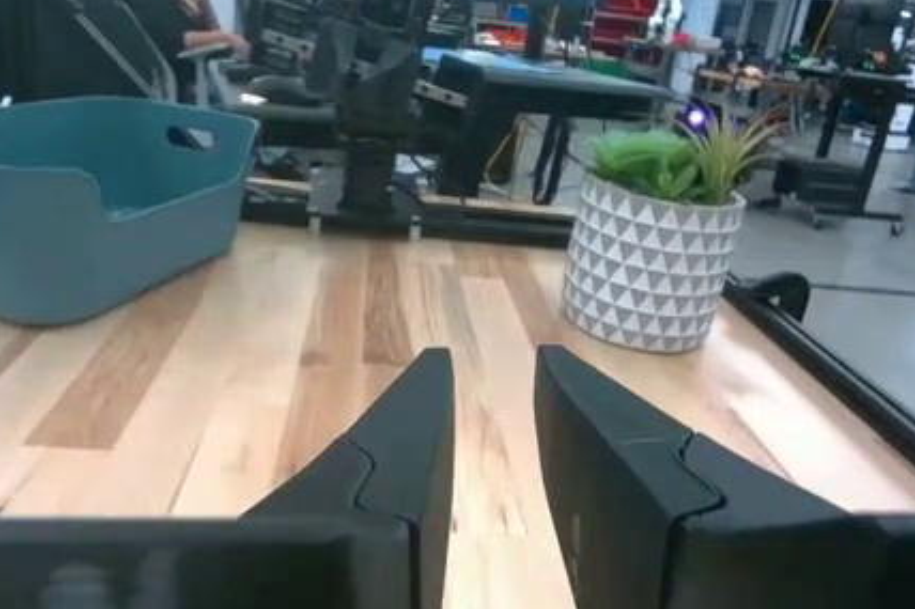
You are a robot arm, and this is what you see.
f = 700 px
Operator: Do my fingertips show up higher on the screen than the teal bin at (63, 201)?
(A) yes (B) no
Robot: B
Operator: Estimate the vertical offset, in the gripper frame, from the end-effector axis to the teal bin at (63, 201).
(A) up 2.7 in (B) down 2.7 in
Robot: B
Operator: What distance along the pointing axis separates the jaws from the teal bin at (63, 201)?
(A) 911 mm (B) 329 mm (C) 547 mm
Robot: B
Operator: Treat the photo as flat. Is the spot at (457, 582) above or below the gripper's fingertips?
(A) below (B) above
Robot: A
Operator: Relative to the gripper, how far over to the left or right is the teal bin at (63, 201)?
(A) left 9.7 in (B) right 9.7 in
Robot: A
